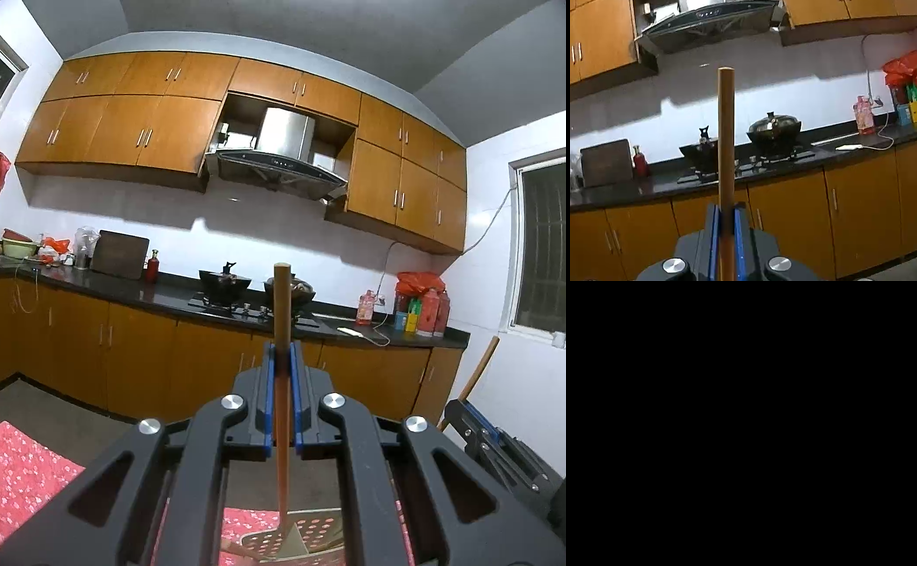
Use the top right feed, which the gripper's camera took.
The distance between the camera and pixel [574, 142] comes out to 1.86 meters.
Of pixel [898, 9] and pixel [629, 159], the more distant from the viewpoint is pixel [629, 159].
Out of pixel [787, 210] and pixel [704, 76], the one further from the camera is pixel [704, 76].
Pixel [846, 257] and pixel [787, 210] are 0.44 meters apart.
The distance between the lens and pixel [661, 139] is 1.86 meters.
